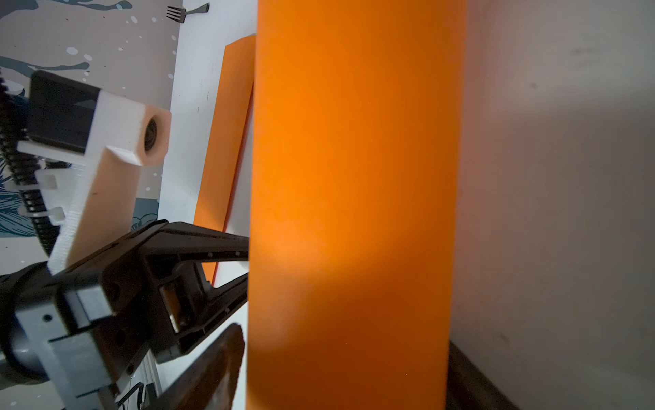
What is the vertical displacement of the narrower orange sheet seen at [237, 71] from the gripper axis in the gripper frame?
up: 94 mm
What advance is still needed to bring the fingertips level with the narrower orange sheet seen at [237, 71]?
approx. 212 mm
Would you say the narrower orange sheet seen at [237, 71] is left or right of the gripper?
left
